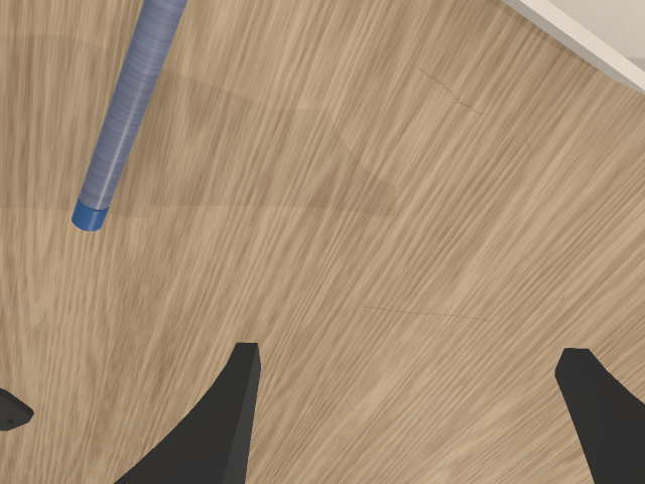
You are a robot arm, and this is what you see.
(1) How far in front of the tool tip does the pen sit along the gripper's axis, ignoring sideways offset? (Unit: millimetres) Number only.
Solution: 49
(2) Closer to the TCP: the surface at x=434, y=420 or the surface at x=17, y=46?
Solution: surface at x=434, y=420
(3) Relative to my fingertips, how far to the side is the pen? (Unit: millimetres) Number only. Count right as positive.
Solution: -86
